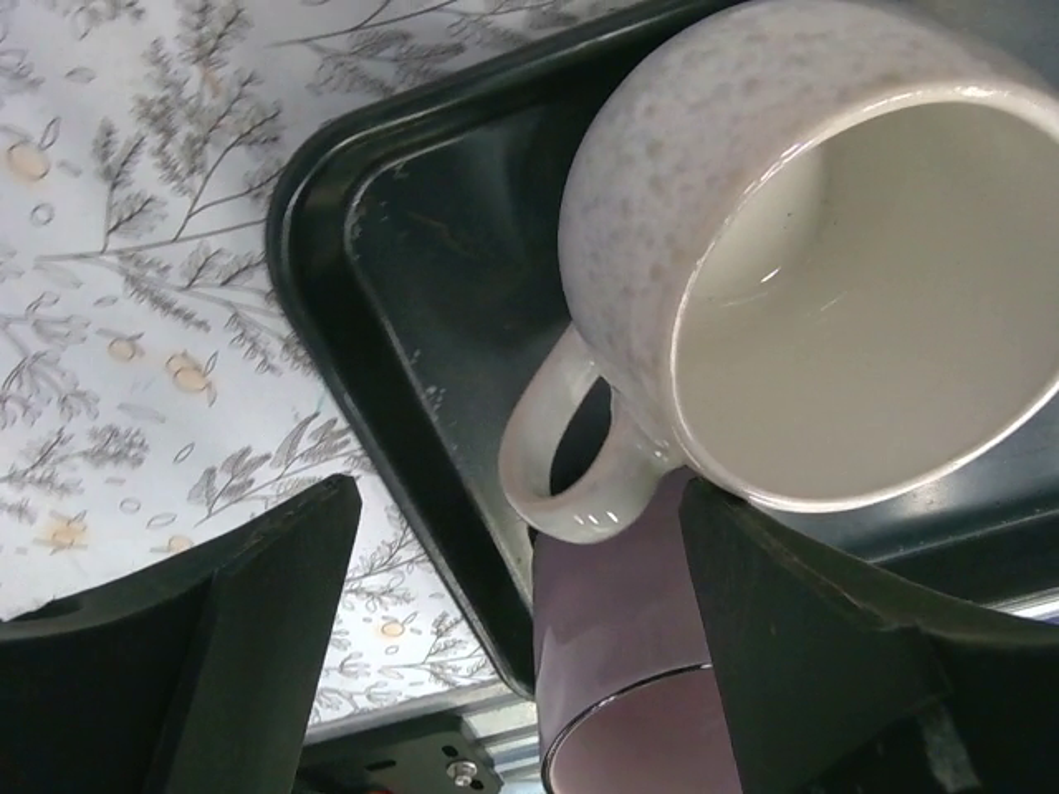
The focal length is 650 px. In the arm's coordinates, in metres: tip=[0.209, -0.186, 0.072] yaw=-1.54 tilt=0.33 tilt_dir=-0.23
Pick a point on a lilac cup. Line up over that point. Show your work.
Lilac cup: at (637, 662)
Going straight down, the gripper lands at: (514, 459)
Offset right in the picture ≈ 0.030 m
Offset up in the picture ≈ -0.046 m
Picture right, in the arm's axes = (cos(yaw), sin(yaw)) = (cos(-1.54), sin(-1.54)) = (0.031, -1.000)
Picture up, in the arm's axes = (-sin(yaw), cos(yaw)) = (1.000, 0.031)
Move = offset right · picture right + offset up · picture up = 0.030 · (0.031, -1.000) + (-0.046) · (1.000, 0.031) = (-0.045, -0.031) m
Goal = tip + move = (0.209, -0.186) + (-0.045, -0.031) = (0.164, -0.217) m
Distance to move = √((-0.045)² + (-0.031)²) = 0.055 m
Already lined up (within 0.02 m)? 0.055 ≥ 0.02, so no
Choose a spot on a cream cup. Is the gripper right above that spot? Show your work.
Cream cup: at (829, 282)
Going straight down, the gripper lands at: (514, 459)
Offset right in the picture ≈ 0.081 m
Offset up in the picture ≈ 0.037 m
Picture right, in the arm's axes = (cos(yaw), sin(yaw)) = (cos(-1.54), sin(-1.54)) = (0.031, -1.000)
Picture up, in the arm's axes = (-sin(yaw), cos(yaw)) = (1.000, 0.031)
Move = offset right · picture right + offset up · picture up = 0.081 · (0.031, -1.000) + 0.037 · (1.000, 0.031) = (0.040, -0.080) m
Goal = tip + move = (0.209, -0.186) + (0.040, -0.080) = (0.249, -0.266) m
Distance to move = √(0.040² + (-0.080)²) = 0.089 m
Lined up (within 0.02 m)? 0.089 ≥ 0.02, so no
